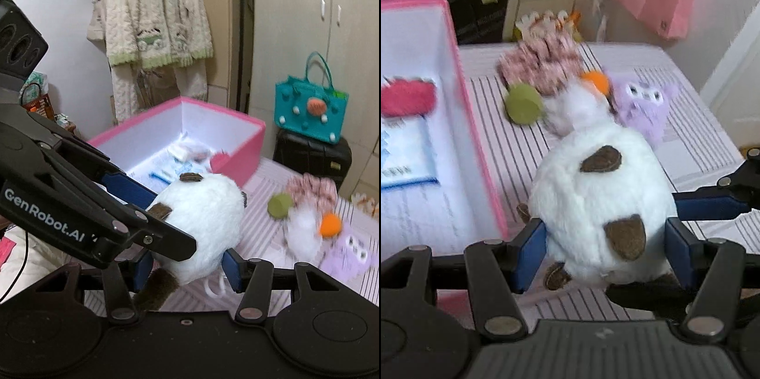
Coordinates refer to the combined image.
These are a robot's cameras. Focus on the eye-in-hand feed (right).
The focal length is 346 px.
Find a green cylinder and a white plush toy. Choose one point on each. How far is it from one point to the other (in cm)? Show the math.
Green cylinder: at (523, 105), depth ≈ 35.6 cm
White plush toy: at (593, 201), depth ≈ 14.8 cm
Gap across the image ≈ 10.3 cm
Depth gap = 35.6 − 14.8 = 20.8 cm
Distance = √(gap across the image² + depth gap²) = √(10.3² + 20.8²) = 23.2 cm
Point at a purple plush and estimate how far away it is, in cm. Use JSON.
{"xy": [641, 105], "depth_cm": 41.4}
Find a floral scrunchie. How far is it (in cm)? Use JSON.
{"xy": [543, 63], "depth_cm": 39.5}
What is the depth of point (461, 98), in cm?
24.0
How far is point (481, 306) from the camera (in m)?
0.07
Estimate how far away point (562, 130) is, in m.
0.37
